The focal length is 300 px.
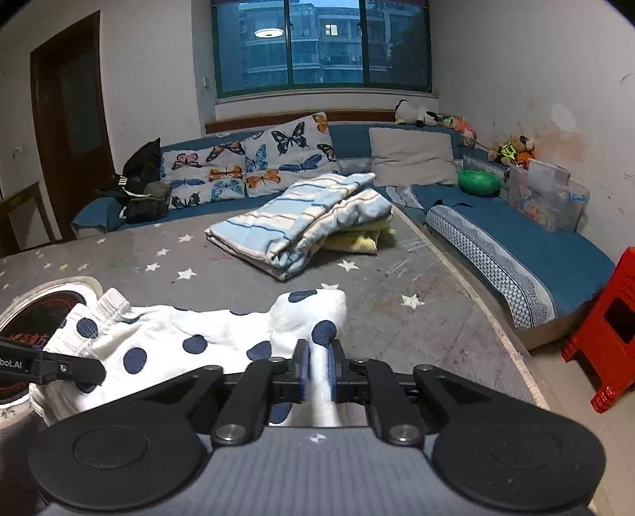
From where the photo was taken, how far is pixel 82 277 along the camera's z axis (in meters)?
0.376

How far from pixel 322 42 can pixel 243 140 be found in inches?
58.19

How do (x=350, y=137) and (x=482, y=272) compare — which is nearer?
(x=482, y=272)

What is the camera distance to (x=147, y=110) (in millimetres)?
1668

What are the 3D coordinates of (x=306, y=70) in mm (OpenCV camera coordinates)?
(-68, -1916, 2274)

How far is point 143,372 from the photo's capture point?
16.6 centimetres

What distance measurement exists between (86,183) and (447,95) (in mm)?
3364

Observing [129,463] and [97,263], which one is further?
[97,263]

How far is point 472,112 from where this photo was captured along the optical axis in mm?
1863

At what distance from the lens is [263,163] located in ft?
5.719

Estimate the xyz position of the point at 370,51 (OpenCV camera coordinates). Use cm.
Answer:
(53.3, -214.1, 219.1)

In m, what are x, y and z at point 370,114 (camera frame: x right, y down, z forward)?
(0.441, -1.257, 2.029)

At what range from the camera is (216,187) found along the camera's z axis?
5.436ft

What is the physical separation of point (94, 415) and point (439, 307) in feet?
0.943

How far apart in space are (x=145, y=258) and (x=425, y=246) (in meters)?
0.418

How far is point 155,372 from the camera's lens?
165 millimetres

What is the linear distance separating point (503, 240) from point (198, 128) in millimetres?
2031

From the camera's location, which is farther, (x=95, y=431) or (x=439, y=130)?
(x=439, y=130)

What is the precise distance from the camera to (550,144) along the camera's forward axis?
116.9 centimetres

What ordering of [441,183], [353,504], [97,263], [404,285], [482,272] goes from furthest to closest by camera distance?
[441,183] > [482,272] > [97,263] > [404,285] > [353,504]

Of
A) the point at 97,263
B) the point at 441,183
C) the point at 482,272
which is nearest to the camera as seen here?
the point at 97,263

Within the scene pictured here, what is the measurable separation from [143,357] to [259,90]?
9.177ft

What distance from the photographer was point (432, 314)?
27.0 centimetres
